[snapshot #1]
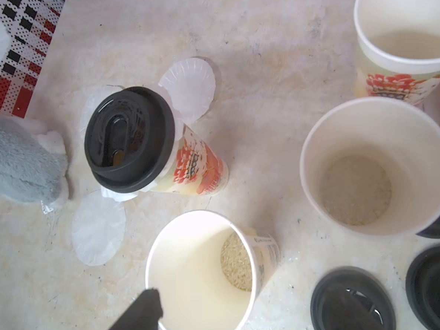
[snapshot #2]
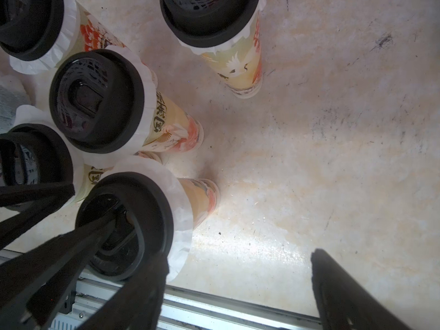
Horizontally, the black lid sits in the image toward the left.
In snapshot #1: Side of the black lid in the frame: left.
